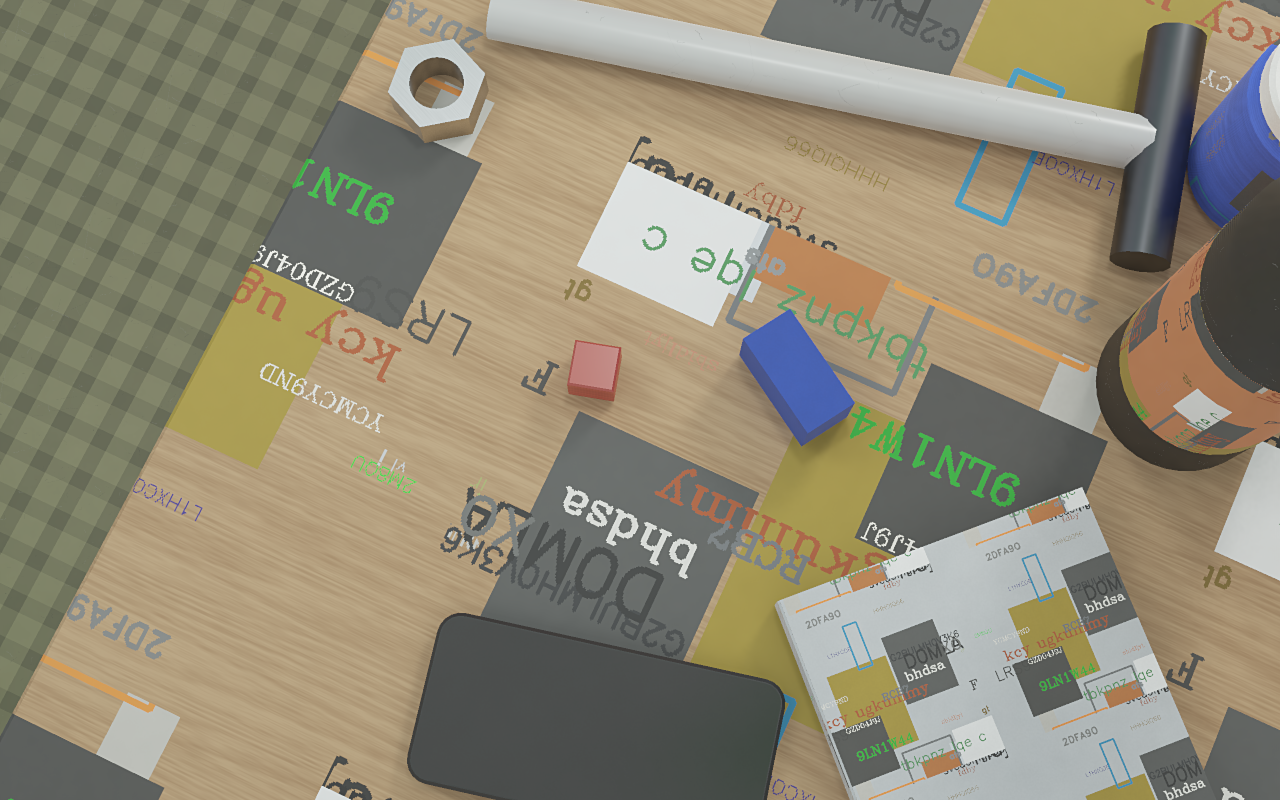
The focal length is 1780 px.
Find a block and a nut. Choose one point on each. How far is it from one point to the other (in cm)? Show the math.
Block: pixel (795, 377), depth ≈ 76.1 cm
Nut: pixel (427, 67), depth ≈ 81.1 cm
Gap across the image ≈ 21.6 cm
Depth gap = 81.1 - 76.1 = 5.0 cm
Distance = sqrt(gap across the image^2 + depth gap^2) = sqrt(21.6^2 + 5.0^2) = 22.2 cm
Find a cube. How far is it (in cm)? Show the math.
Location: (594, 370)
Edges: (589, 397), (598, 344)
Apparent size = sqrt((598 - 589)^2 + (397 - 344)^2) = 54 px
True size ≈ 2.3 cm
Distance from the camera = focal length * true size / apparent size = 1780 * 2.3 / 54 = 75.8 cm
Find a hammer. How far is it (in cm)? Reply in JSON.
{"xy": [916, 98], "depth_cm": 79.5}
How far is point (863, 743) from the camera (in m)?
0.742
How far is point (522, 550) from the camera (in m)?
0.776
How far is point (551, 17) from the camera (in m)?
0.801
